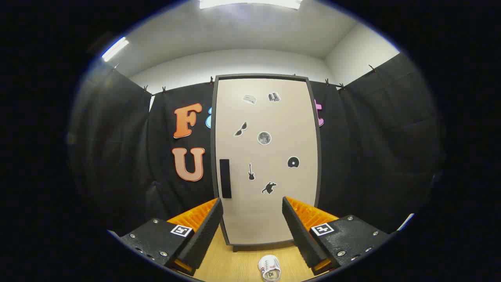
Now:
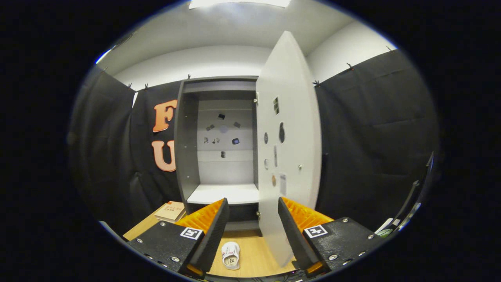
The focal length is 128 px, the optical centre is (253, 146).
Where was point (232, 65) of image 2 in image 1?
[255, 68]
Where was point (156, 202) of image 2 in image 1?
[175, 213]
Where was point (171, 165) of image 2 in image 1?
[194, 175]
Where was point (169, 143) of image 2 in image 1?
[192, 151]
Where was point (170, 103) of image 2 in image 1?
[192, 107]
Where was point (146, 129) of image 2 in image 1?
[165, 134]
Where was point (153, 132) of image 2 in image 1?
[174, 138]
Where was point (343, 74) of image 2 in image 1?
[367, 76]
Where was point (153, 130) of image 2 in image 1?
[174, 136]
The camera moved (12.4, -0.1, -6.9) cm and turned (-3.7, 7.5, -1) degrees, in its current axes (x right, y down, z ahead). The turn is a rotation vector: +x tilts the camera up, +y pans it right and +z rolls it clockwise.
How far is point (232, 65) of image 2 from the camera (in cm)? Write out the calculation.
Match in image 1: (255, 68)
Lens distortion: too large to triangulate
Estimated depth ≈ 115.7 cm
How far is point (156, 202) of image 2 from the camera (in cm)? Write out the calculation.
Match in image 1: (175, 213)
Lens distortion: too large to triangulate
Estimated depth ≈ 83.7 cm
